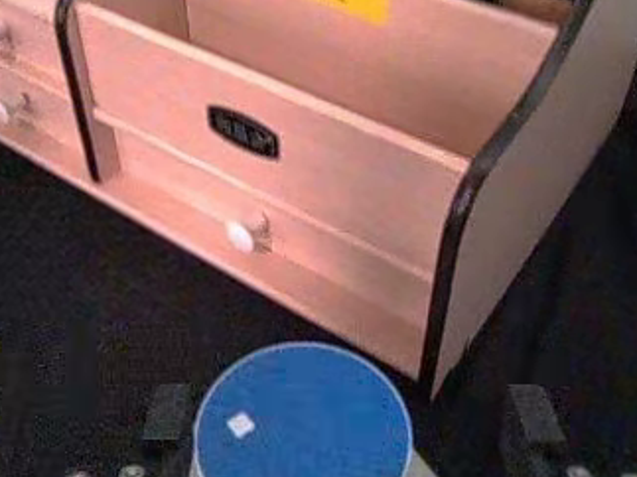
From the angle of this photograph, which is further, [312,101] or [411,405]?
[411,405]

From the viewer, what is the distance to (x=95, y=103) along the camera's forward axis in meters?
0.304

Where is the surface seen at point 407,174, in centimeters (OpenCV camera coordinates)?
(2.6, -1.9, 22.6)

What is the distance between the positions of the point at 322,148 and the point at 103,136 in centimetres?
11.9

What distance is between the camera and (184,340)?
0.930 ft

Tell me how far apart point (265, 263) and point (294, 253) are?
1.3 centimetres

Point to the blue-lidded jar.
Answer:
[302, 456]

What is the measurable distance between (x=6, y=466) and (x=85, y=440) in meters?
0.025

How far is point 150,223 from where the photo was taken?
0.317 m

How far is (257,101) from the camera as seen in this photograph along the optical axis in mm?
246

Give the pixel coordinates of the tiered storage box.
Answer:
[555,154]

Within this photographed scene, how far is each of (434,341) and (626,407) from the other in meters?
0.073

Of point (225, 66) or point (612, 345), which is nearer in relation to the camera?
point (225, 66)

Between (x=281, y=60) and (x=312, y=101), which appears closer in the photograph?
(x=312, y=101)

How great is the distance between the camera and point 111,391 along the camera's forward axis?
10.59 inches

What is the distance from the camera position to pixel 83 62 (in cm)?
29.0

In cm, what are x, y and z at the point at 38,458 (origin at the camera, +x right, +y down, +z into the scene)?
(-8.9, 6.9, 25.2)

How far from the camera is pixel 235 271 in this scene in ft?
0.979

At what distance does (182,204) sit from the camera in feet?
1.051
